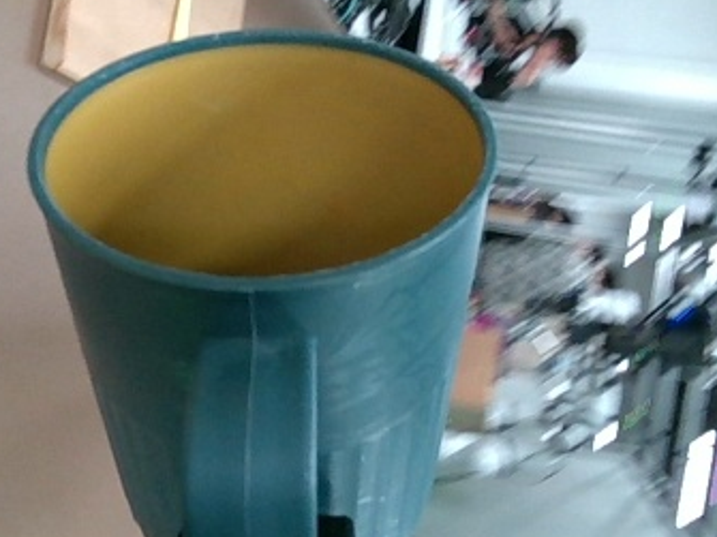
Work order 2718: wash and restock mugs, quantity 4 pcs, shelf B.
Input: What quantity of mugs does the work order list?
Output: 4 pcs
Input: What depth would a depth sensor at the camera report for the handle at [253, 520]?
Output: Looking through the camera, the handle at [253, 520] is about 11.1 cm away.
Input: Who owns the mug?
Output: Can't tell from the photo
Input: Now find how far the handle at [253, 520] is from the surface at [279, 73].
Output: The distance from the surface at [279, 73] to the handle at [253, 520] is 9.8 cm.
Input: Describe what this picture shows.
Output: A teal mug with a yellow inside is seen close up, with a blurry, cluttered room turned on its side in the background.
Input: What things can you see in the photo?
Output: A mug, a person, a cluttered room
